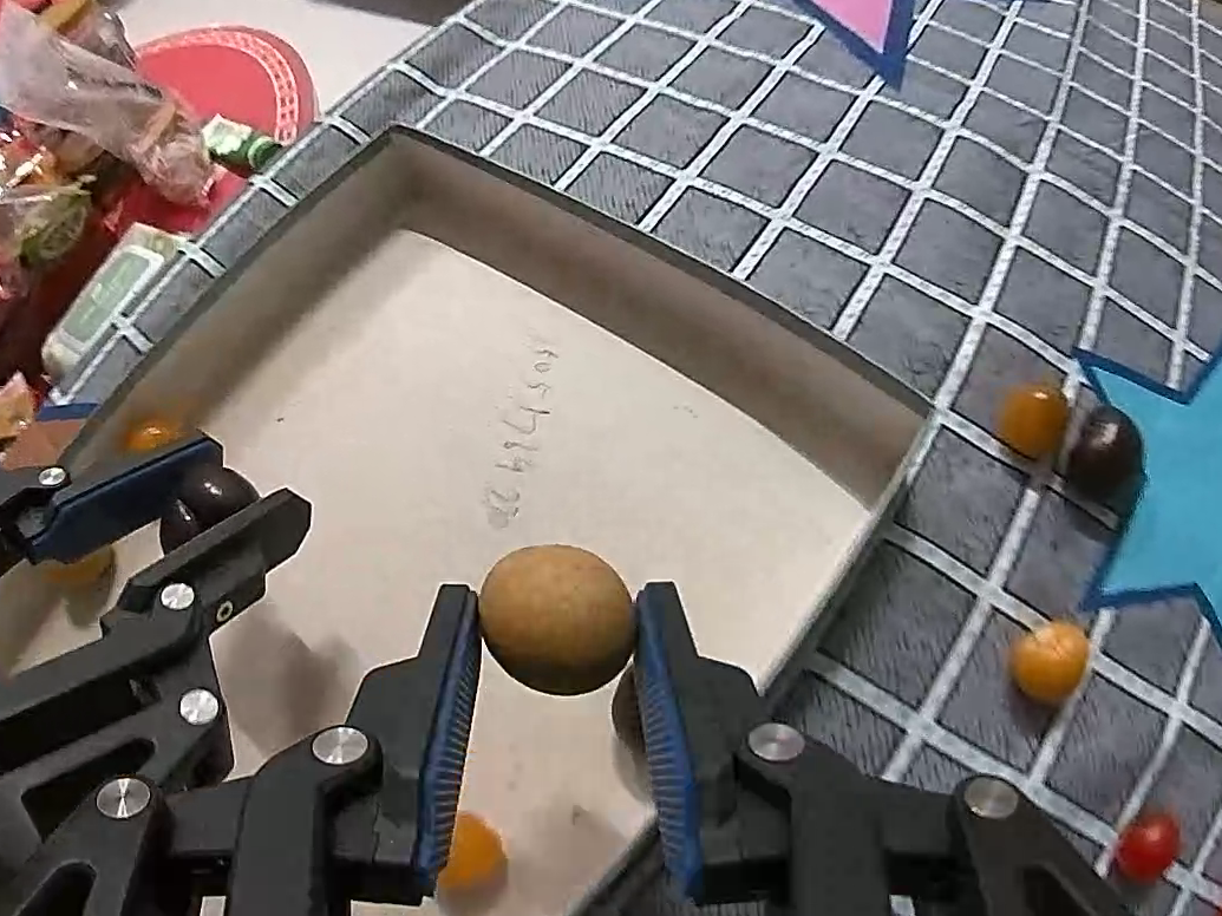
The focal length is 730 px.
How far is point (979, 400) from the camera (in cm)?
19.7
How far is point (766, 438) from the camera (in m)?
0.203
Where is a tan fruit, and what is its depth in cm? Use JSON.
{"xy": [556, 619], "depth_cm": 10.7}
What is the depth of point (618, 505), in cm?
20.1
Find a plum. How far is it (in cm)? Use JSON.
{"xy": [1105, 447], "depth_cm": 16.5}
